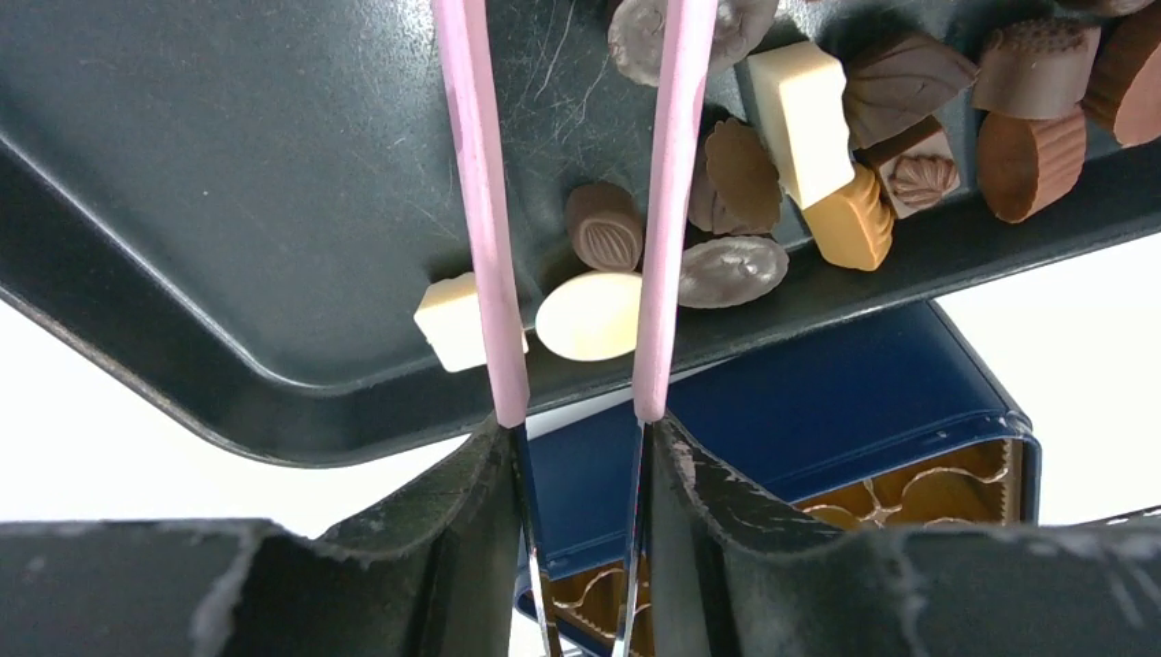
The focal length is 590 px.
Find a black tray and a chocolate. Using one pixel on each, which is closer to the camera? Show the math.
Black tray: at (232, 212), depth ≈ 16.1 cm
Chocolate: at (908, 74), depth ≈ 13.1 cm
Comparison: 13.1 < 16.1
Answer: chocolate
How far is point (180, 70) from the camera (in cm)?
13.5
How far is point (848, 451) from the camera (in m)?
0.179
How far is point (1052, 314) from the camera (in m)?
0.221
